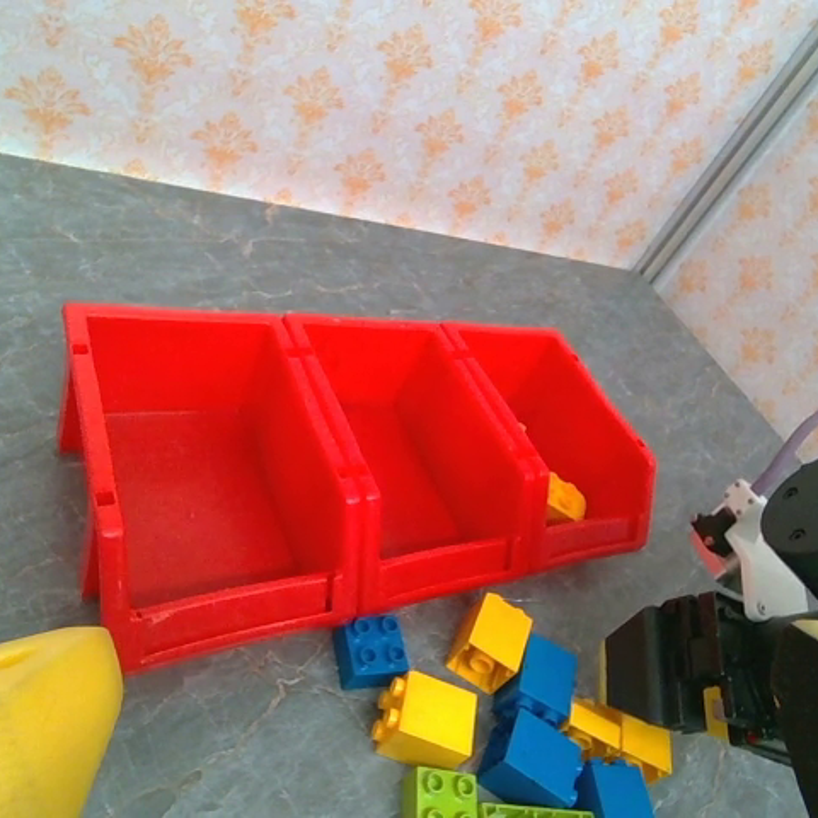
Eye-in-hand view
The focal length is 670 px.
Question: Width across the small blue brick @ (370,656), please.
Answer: About 3.6 cm.

